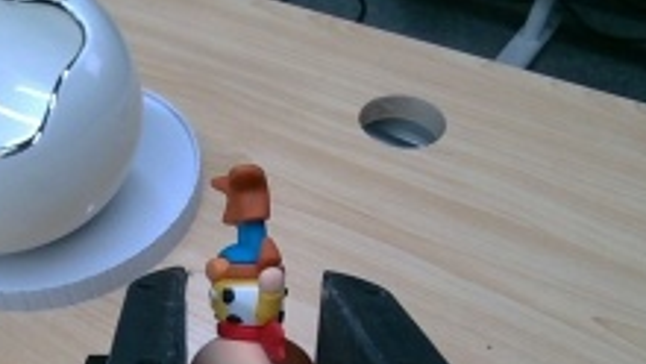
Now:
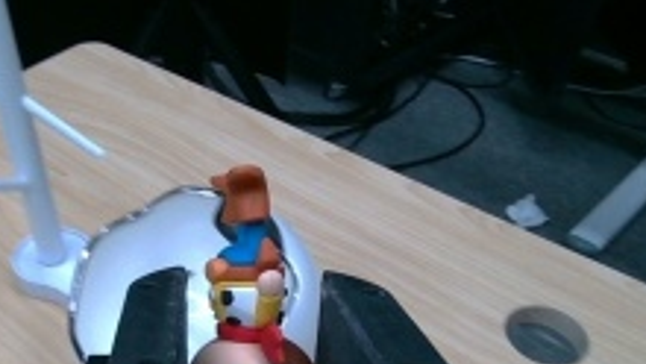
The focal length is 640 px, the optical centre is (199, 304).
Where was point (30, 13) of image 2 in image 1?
out of view
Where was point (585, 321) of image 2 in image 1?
[441, 103]
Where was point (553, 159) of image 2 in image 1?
[435, 38]
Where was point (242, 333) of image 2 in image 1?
moved
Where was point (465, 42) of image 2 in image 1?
out of view
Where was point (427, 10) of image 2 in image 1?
out of view
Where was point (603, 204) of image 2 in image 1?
hidden
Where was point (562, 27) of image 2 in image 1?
out of view
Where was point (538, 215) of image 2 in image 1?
hidden
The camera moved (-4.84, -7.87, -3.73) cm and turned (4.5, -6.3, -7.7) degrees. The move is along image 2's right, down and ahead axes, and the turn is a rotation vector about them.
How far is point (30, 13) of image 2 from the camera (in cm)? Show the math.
In image 1: out of view, so can't triangulate
Estimated depth ≈ 129.8 cm
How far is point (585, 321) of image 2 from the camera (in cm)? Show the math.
In image 1: (441, 103)
Lens distortion: small
Corrected for the turn = (441, 103) rotated by (-4.5, 6.3, 7.7) degrees = (542, 188)
Disparity in y = 188 − 321 = -133 px
Pixels from centre = 188 − 304 = -116 px
Depth = (focal length × move down − pixels from centre × move ahead) / disparity = (640 × (-7.87) − (-116) × (-3.73)) / (-133) = (-5036.8 − 432.68) / (-133) = -5469.48 / (-133) = 41.1 cm
